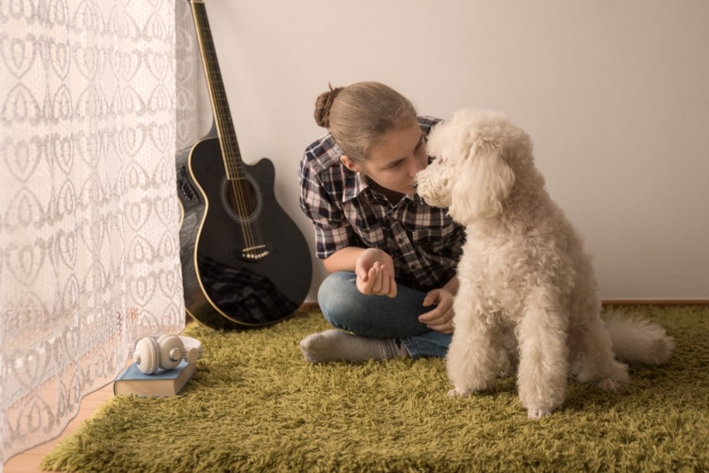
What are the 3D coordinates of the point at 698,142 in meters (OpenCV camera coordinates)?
(1.26, -0.35, 2.41)

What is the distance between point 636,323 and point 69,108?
161 cm

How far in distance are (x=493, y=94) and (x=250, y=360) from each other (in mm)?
1325

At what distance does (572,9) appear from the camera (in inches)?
93.8

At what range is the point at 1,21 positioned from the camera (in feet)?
4.10

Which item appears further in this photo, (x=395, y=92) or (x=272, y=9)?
(x=272, y=9)

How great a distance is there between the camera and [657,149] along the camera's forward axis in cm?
244

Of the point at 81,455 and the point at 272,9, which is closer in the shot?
the point at 81,455

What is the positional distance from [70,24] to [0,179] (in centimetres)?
41

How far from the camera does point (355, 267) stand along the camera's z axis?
1984 mm

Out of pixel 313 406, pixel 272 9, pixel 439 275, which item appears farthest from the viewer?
pixel 272 9

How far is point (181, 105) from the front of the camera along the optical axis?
257cm

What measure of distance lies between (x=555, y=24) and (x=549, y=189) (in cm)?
60

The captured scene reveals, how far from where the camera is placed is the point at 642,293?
2.56 metres

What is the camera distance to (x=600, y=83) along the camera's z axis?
242 centimetres

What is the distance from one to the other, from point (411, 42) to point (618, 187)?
3.13 feet

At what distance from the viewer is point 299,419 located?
1.58 metres

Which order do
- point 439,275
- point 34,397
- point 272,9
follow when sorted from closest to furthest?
point 34,397
point 439,275
point 272,9

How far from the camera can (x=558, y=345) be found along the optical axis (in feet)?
4.95

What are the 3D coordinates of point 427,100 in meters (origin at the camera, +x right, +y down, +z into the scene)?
(0.28, -0.52, 2.52)

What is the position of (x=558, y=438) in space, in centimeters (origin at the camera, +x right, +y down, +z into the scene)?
(44, 43, 142)

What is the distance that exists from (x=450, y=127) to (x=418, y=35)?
3.49 feet

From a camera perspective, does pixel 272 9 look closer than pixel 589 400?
No
